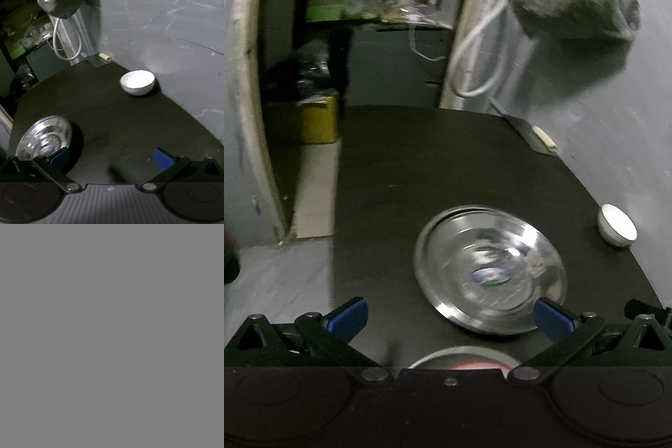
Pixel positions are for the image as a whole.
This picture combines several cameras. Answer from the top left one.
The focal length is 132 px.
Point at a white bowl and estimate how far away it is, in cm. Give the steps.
Location: (137, 82)
Endpoints: (120, 86), (155, 80)
Size in pixels = sqrt((155 - 120)^2 + (86 - 80)^2) = 36 px
Actual size ≈ 8.4 cm
Distance from the camera = focal length * actual size / size in pixels = 132 * 8.4 / 36 = 30.8 cm
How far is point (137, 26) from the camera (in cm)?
25.1
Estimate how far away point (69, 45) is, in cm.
76.7
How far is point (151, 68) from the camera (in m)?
0.307
